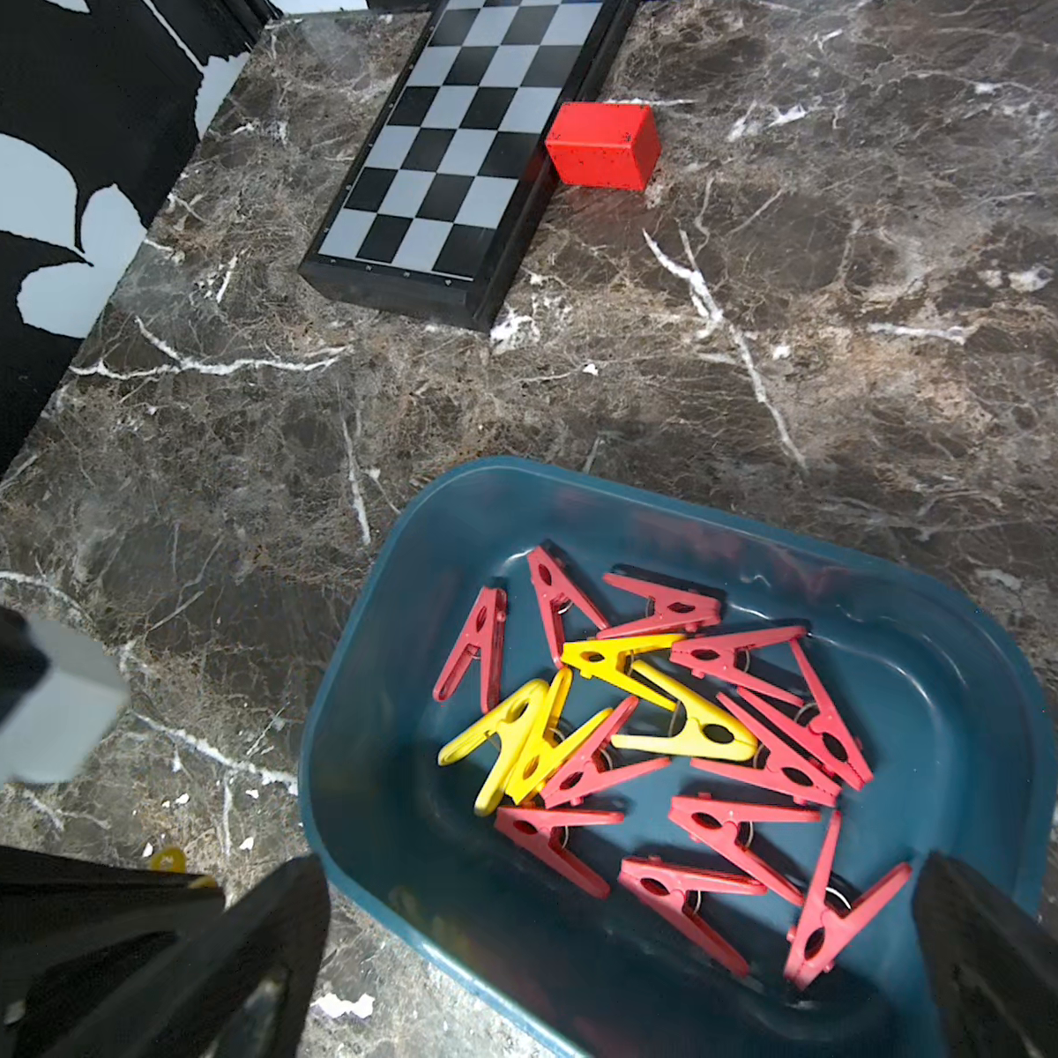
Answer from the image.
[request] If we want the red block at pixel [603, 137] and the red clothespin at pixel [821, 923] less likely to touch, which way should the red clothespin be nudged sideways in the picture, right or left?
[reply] Right
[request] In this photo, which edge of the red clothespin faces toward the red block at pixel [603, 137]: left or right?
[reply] Left
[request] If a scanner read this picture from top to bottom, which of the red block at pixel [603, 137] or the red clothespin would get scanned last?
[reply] The red clothespin
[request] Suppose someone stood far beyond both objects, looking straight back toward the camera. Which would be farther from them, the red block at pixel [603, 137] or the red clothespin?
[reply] The red clothespin
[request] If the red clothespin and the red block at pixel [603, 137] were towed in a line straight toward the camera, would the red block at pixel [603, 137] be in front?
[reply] No
